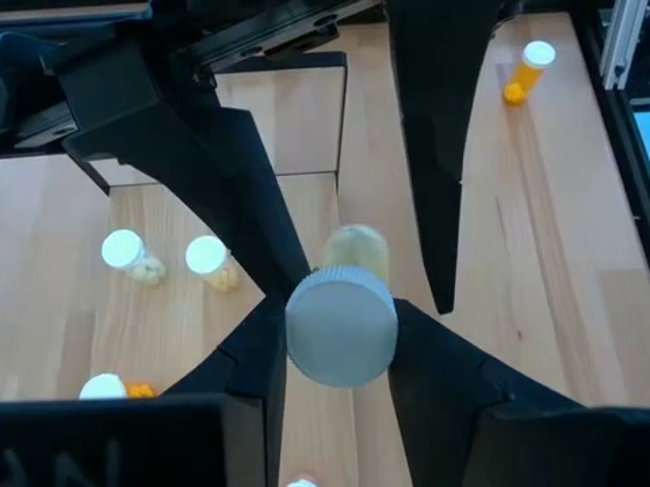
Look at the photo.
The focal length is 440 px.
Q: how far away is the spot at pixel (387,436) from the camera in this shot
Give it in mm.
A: approximately 349 mm
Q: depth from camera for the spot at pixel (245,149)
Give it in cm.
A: approximately 13.0 cm
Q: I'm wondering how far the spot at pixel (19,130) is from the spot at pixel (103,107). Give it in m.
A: approximately 0.027 m
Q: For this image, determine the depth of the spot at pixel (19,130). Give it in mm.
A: approximately 107 mm
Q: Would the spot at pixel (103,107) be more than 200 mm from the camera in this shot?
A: no
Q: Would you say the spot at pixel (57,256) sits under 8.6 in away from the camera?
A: no
